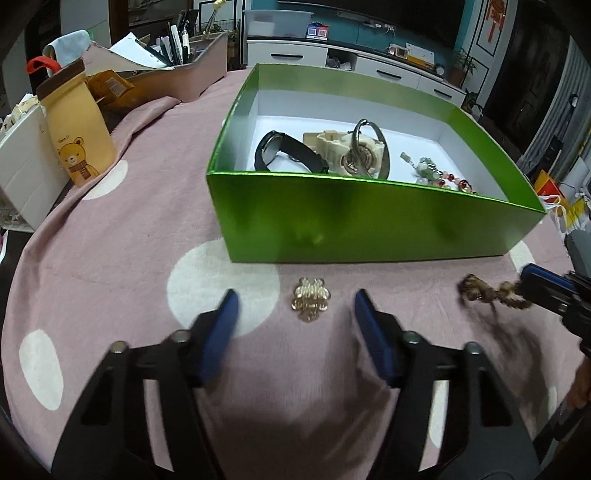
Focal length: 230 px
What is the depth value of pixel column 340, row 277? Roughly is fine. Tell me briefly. In camera coordinates, pixel column 340, row 277 has a depth of 14 centimetres.
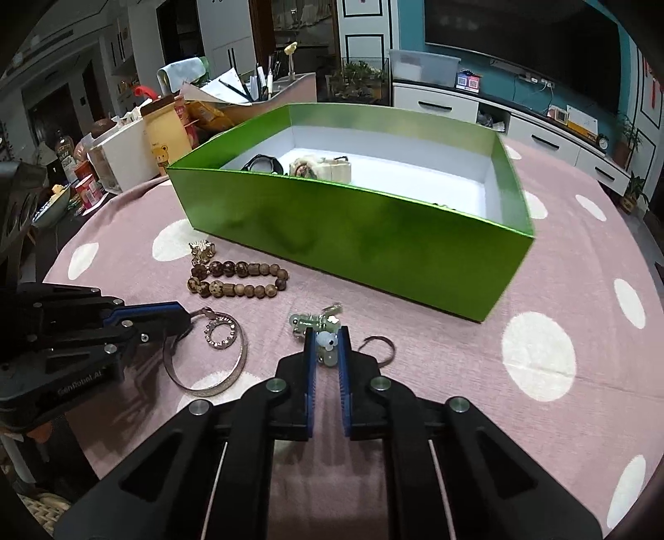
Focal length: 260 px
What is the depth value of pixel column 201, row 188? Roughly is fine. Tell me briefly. In camera coordinates, pixel column 201, row 188 has a depth of 18 centimetres.
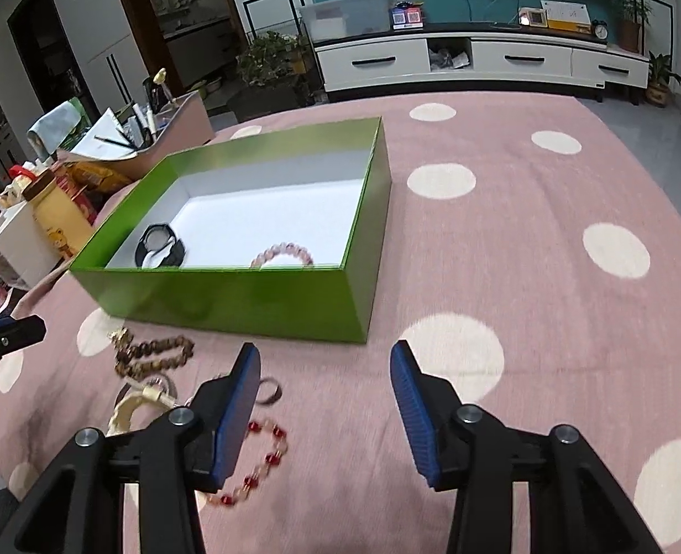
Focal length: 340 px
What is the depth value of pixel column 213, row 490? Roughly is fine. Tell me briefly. In camera coordinates, pixel column 213, row 490 has a depth of 6 centimetres.
